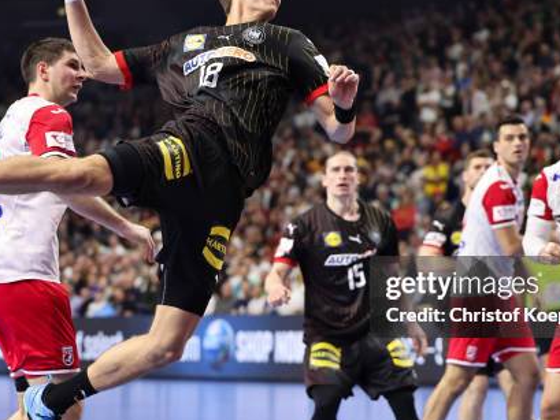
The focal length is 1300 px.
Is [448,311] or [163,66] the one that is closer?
[163,66]

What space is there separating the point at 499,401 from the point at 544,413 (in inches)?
351

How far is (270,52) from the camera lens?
22.0 ft

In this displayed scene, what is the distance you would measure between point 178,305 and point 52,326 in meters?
1.00

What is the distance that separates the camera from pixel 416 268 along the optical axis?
11.1m

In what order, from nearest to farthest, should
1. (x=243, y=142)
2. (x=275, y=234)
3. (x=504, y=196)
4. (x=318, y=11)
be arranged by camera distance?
(x=243, y=142)
(x=504, y=196)
(x=275, y=234)
(x=318, y=11)

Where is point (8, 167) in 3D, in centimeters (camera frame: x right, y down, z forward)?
(-115, -18, 555)

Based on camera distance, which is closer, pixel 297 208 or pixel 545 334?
pixel 545 334

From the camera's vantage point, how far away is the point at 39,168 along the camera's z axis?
5.61 meters

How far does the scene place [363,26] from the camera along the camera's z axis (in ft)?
101

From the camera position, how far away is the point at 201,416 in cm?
1473

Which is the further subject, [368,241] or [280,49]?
[368,241]

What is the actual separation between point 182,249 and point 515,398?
4.06m

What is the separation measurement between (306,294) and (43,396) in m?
3.43

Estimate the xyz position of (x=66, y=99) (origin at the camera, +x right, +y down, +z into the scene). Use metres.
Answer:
(-1.21, -0.63, 7.42)

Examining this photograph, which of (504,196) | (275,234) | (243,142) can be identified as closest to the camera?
(243,142)

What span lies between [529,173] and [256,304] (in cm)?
474

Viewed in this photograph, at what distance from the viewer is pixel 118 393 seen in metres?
18.9

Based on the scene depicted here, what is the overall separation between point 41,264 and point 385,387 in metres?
2.88

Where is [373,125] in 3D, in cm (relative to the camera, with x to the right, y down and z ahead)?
(185, -168, 2583)

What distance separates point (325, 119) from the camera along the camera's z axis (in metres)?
6.61

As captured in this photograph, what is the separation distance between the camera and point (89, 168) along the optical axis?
577 cm

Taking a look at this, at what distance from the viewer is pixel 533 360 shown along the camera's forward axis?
9587 millimetres
